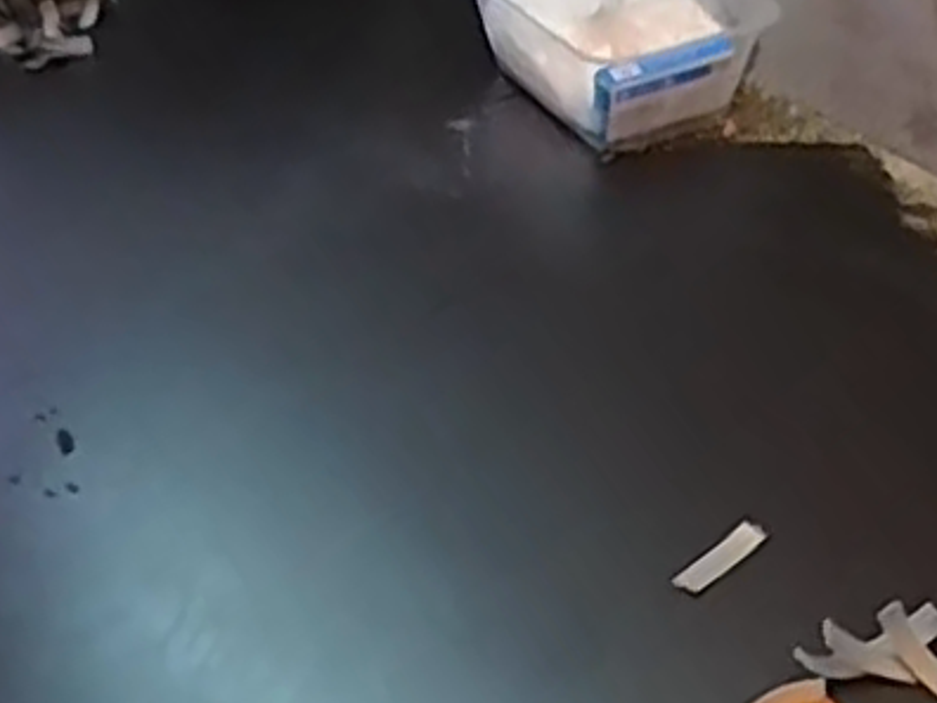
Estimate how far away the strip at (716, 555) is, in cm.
44.0
